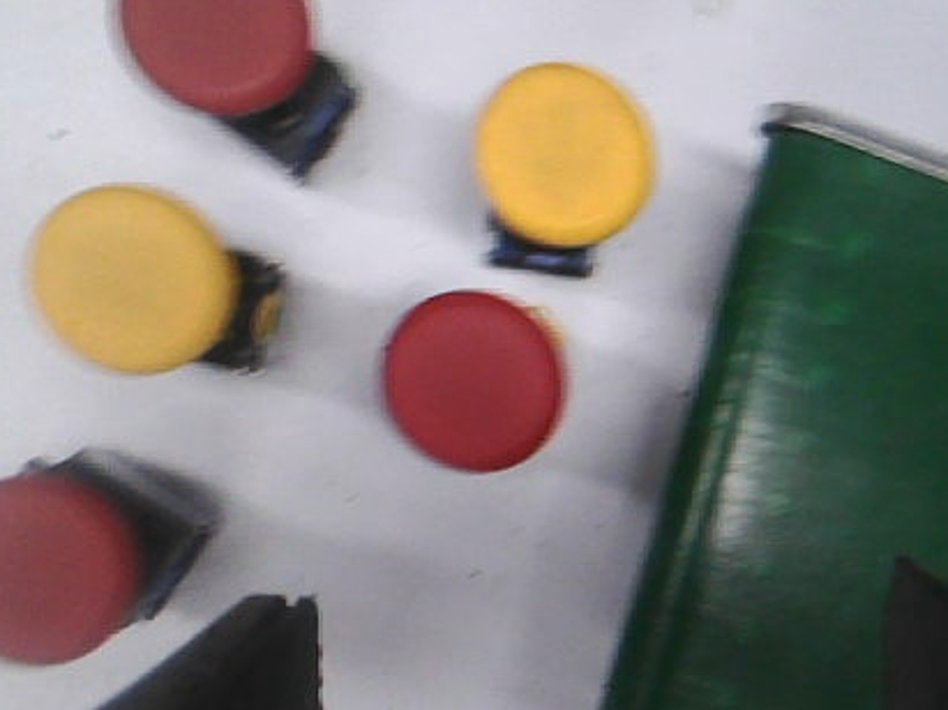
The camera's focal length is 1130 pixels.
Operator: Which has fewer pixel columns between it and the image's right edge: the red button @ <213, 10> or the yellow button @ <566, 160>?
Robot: The yellow button.
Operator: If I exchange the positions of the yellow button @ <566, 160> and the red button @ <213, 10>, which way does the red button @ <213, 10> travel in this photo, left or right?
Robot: Right.
